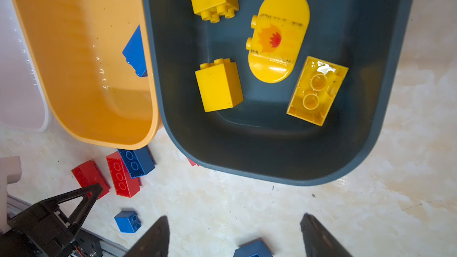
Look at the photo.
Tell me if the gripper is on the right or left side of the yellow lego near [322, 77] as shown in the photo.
left
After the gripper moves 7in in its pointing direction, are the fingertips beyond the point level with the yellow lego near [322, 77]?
Yes
